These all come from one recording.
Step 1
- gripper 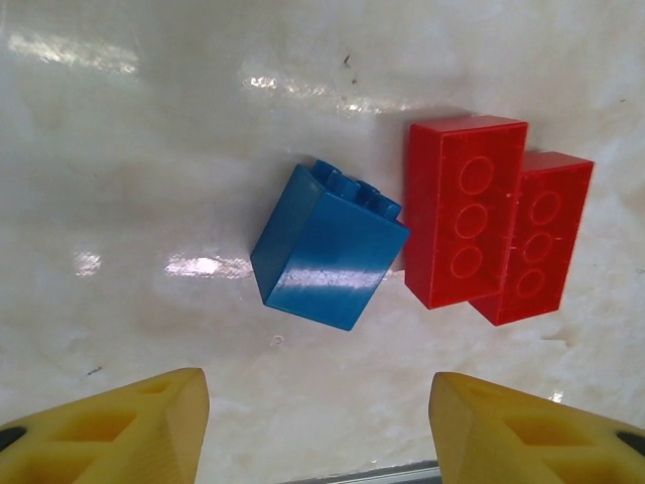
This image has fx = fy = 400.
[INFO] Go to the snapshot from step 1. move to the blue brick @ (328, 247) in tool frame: 0.2 cm to the right, 2.1 cm up, 3.3 cm forward
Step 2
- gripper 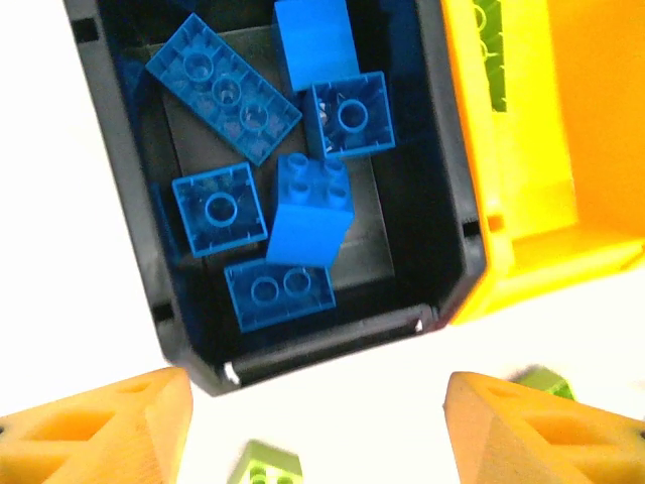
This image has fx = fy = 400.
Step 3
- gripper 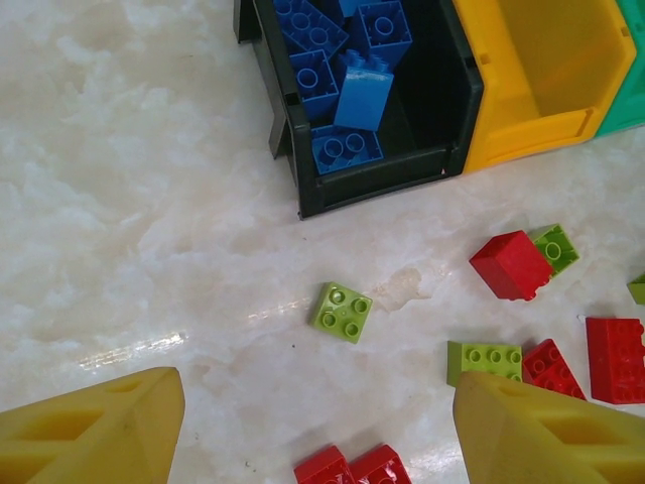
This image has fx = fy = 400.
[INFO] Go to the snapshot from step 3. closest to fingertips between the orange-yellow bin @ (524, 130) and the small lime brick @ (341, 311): The small lime brick
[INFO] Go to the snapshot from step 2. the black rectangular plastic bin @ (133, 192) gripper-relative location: 5.9 cm to the left, 3.2 cm up, 4.9 cm forward
